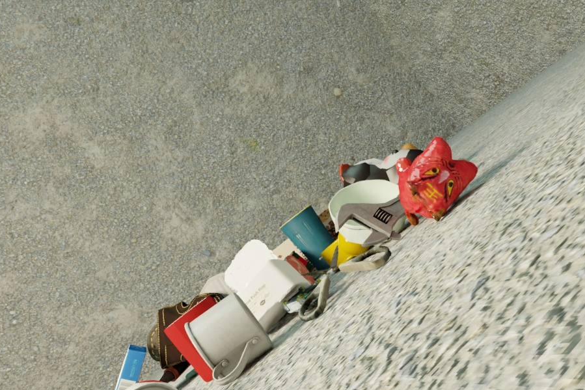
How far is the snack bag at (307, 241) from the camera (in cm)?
125.7
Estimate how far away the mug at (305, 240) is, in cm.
118.3
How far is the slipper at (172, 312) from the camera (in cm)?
103.0
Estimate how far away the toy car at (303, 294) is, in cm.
77.8
